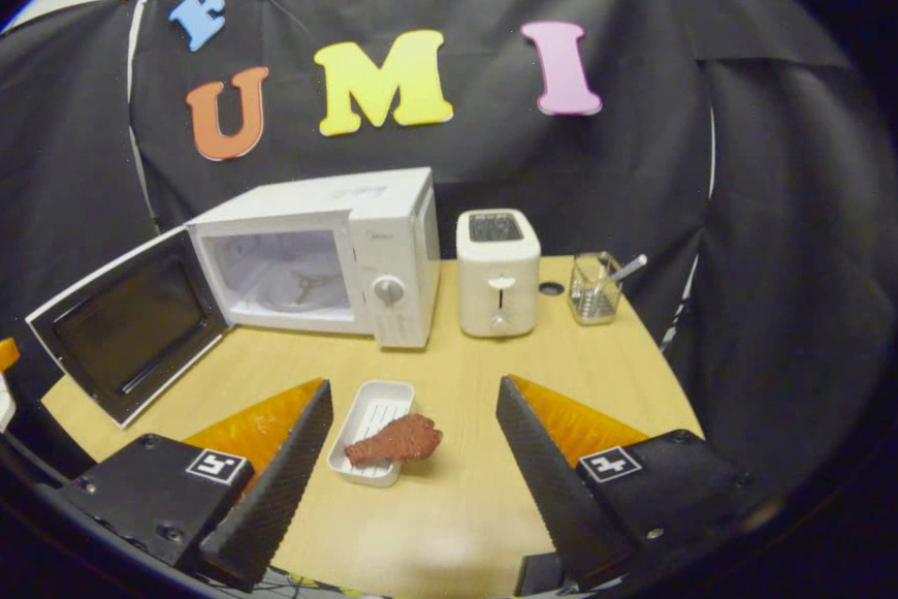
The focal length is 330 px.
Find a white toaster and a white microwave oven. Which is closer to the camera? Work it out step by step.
White toaster: pixel (498, 250), depth: about 46.3 cm
White microwave oven: pixel (310, 258), depth: about 68.7 cm
Comparison: 46.3 < 68.7
Closer to the camera: white toaster
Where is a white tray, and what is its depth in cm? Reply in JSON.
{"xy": [383, 400], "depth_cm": 39.3}
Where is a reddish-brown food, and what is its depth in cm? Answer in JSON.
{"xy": [406, 441], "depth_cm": 26.3}
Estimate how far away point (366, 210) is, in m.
0.413
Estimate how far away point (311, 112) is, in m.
0.774
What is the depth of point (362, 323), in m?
0.512
